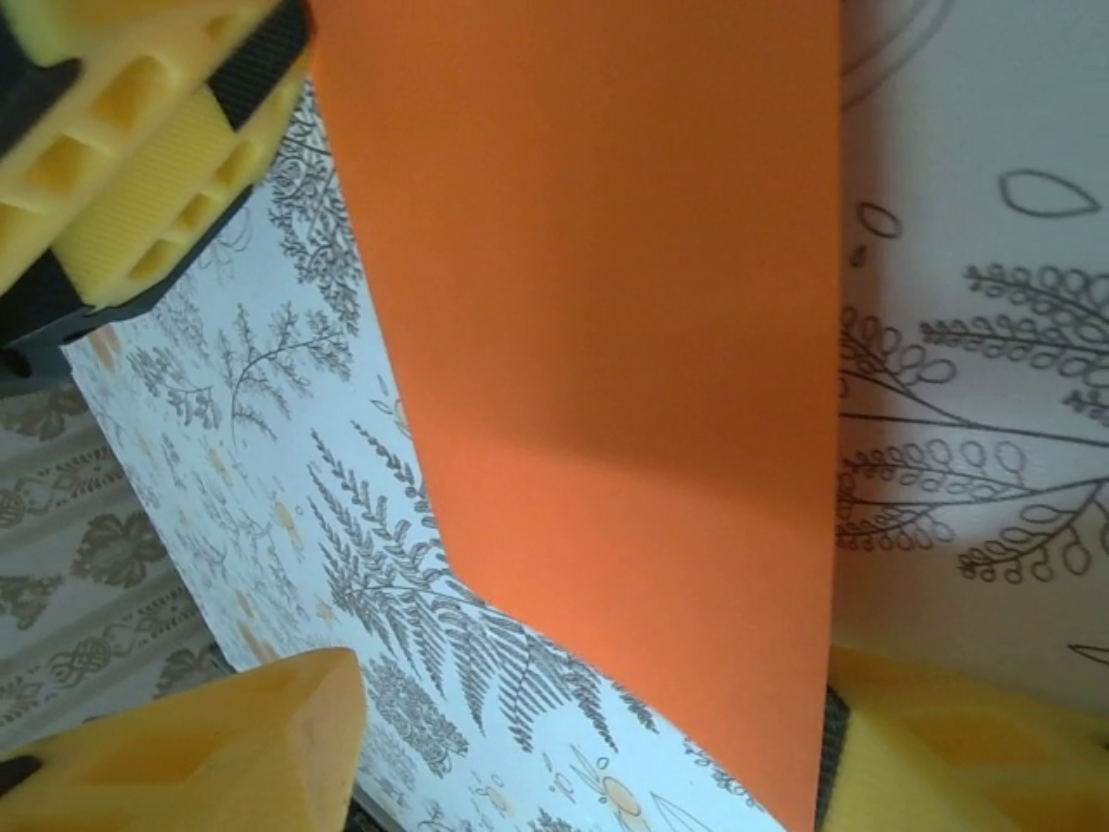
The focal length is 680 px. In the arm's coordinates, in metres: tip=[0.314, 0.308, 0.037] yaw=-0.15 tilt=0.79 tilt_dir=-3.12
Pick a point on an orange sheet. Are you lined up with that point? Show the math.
Orange sheet: at (591, 186)
Where the gripper would land if lowered straight down: (645, 604)
Error right in the picture ≈ -0.013 m
Error up in the picture ≈ 0.060 m
Picture right, in the arm's axes = (cos(yaw), sin(yaw)) = (cos(-0.15), sin(-0.15)) = (0.989, -0.149)
Picture up, in the arm's axes = (-sin(yaw), cos(yaw)) = (0.149, 0.989)
Move = error right · picture right + error up · picture up = -0.013 · (0.989, -0.149) + 0.060 · (0.149, 0.989) = (-0.004, 0.061) m
Goal = tip + move = (0.314, 0.308) + (-0.004, 0.061) = (0.310, 0.369) m
Distance to move = √((-0.004)² + 0.061²) = 0.061 m
Lined up (within 0.02 m)? 0.061 ≥ 0.02, so no
